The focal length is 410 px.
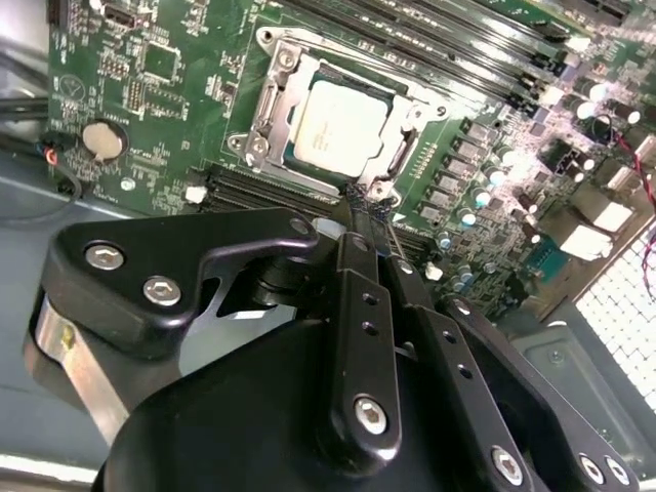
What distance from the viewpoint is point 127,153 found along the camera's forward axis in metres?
0.223

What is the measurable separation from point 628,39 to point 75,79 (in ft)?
0.884

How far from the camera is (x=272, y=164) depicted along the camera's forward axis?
222 mm

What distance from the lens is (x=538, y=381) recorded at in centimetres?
9.8

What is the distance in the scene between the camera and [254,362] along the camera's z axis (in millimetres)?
71

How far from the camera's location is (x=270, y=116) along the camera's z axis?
0.673 ft

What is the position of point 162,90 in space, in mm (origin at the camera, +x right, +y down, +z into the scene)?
(-83, -77, 204)

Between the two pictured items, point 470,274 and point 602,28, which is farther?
point 470,274

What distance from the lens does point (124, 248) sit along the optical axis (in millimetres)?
76

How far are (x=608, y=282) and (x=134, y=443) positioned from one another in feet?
0.798

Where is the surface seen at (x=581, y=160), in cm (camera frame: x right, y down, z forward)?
(13.6, -4.5, 21.5)

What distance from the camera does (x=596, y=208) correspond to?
0.710ft

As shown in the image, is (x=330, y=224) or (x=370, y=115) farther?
(x=370, y=115)

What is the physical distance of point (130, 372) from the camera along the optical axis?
0.068 m

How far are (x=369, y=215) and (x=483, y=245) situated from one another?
5.29 inches

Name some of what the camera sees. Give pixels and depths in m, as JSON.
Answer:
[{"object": "cpu", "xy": [338, 123], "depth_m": 0.204}]

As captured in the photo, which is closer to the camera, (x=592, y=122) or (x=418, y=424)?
(x=418, y=424)

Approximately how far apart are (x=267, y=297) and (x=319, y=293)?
0.015 m
